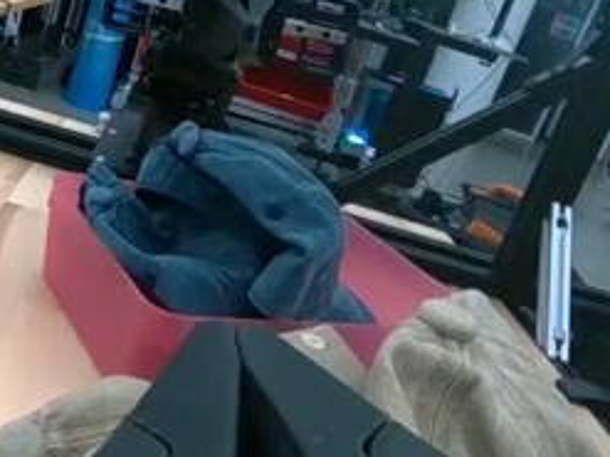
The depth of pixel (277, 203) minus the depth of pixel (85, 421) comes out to 0.18 meters.
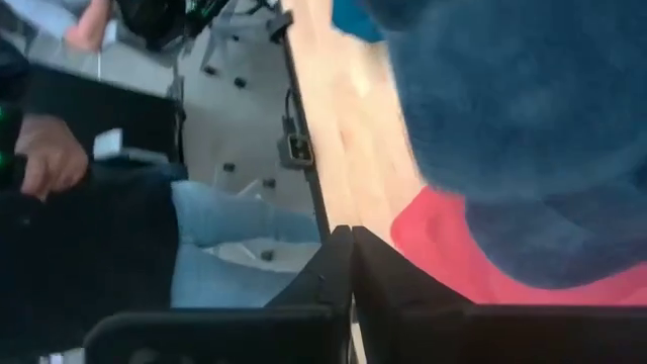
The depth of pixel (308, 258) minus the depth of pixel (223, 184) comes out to -0.49 meters.
